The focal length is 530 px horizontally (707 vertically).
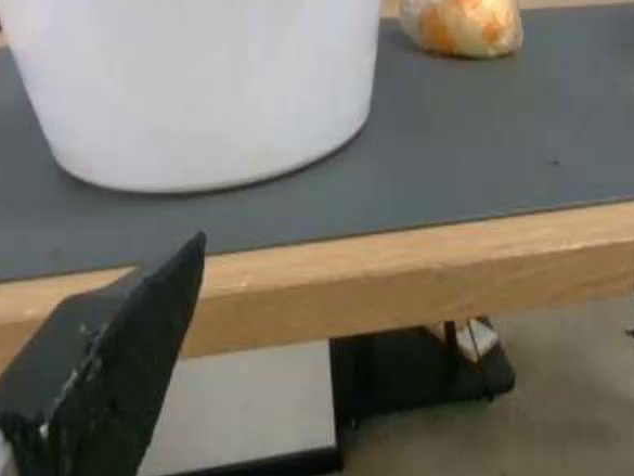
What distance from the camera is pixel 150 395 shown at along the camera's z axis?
0.110 metres

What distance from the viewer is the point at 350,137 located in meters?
0.322

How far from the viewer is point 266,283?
9.23 inches

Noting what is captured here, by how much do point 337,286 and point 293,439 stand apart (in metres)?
0.939

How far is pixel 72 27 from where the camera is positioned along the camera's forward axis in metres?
0.247

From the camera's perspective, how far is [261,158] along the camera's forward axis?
0.940 ft

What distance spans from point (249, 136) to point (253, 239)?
0.046m

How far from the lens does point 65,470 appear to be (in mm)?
85

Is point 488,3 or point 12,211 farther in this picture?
point 488,3

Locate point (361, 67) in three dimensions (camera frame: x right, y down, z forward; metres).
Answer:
(0.027, -0.074, 0.306)

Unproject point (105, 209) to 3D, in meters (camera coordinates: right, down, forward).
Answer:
(-0.108, -0.011, 0.287)

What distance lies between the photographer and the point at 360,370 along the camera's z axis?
1.273 meters

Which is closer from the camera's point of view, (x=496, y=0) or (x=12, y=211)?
(x=12, y=211)

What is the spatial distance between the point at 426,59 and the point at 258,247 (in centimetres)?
26.6

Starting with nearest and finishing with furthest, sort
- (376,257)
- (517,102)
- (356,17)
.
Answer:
1. (376,257)
2. (356,17)
3. (517,102)

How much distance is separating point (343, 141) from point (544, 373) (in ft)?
3.844

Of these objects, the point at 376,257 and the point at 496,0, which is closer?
the point at 376,257

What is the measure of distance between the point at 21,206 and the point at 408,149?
213mm

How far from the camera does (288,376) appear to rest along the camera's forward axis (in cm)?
107.1

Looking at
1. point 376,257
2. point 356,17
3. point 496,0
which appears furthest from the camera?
point 496,0

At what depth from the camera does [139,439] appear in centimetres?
10.6

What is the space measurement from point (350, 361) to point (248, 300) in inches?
42.52

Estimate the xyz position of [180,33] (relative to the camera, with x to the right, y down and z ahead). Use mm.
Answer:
(-60, -68, 244)
